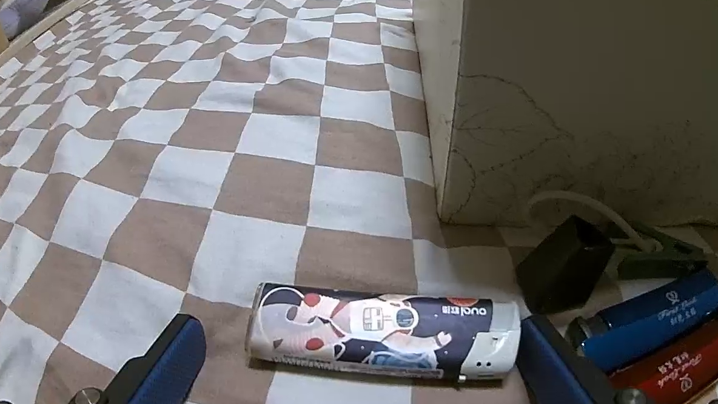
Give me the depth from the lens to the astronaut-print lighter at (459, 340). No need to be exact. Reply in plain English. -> The astronaut-print lighter at (459, 340) lies at roughly 9 centimetres from the camera.
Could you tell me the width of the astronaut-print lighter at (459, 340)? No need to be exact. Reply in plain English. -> From the image, the width of the astronaut-print lighter at (459, 340) is estimated at 2 centimetres.
